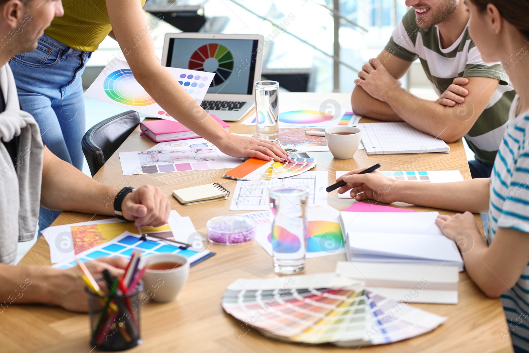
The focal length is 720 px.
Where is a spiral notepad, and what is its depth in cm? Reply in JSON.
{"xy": [201, 194], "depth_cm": 159.9}
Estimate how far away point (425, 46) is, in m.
2.125
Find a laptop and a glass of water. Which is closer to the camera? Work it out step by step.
Laptop: pixel (224, 64), depth ~ 229.3 cm
Glass of water: pixel (289, 228), depth ~ 130.5 cm
Compare the depths: 130.5 < 229.3
Closer to the camera: glass of water
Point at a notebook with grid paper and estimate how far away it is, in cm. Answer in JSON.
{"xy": [399, 139], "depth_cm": 190.9}
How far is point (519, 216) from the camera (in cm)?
124.0
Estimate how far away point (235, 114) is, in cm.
216.8
